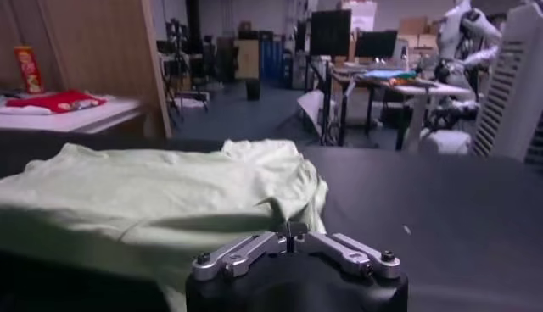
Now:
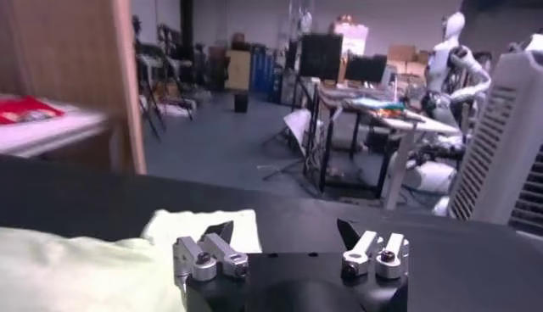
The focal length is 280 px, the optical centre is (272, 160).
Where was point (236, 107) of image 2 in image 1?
[248, 95]
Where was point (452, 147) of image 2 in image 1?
[466, 108]
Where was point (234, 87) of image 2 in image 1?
[245, 77]
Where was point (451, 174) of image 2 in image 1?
[468, 140]
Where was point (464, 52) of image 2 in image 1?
[477, 14]
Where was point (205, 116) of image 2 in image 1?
[220, 106]
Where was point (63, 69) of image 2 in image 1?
[94, 65]
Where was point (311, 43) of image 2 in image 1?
[320, 21]
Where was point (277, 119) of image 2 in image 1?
[290, 103]
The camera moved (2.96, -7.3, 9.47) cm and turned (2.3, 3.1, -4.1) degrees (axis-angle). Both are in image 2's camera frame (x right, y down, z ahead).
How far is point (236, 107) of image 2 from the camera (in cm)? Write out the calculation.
Match in image 1: (248, 95)
Lens distortion: small
Without the rotation = (248, 95) rotated by (-2.3, -3.1, 4.1) degrees = (237, 104)
Parallax in y = 104 - 107 = -3 px, too small to triangulate
Depth by eye ≈ 542.0 cm
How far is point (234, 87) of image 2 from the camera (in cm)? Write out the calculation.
Match in image 1: (245, 77)
Lens distortion: small
Without the rotation = (245, 77) rotated by (-2.3, -3.1, 4.1) degrees = (236, 86)
Parallax in x = 236 - 234 = 2 px, too small to triangulate
Depth by eye ≈ 745.7 cm
